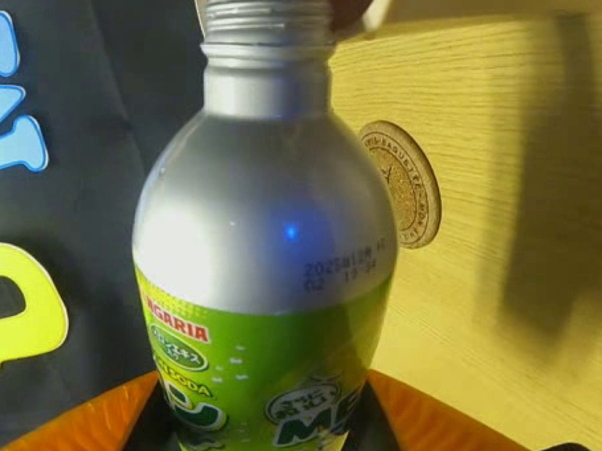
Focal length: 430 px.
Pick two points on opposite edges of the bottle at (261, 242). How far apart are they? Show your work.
Real span ≈ 5.9 cm
Opposite edges: (136, 210), (393, 276)
Span in pixels = √((393 − 136)² + (276 − 210)²) = 265 px
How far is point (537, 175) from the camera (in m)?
0.163
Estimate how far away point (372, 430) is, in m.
0.106
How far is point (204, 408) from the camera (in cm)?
10.1
